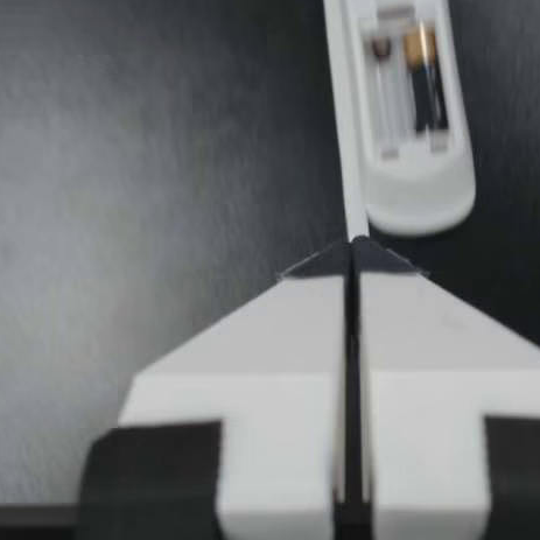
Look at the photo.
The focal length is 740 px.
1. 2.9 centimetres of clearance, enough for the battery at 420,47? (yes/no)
Yes.
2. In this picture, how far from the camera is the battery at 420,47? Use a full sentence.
The camera is separated from the battery at 420,47 by 30.7 centimetres.
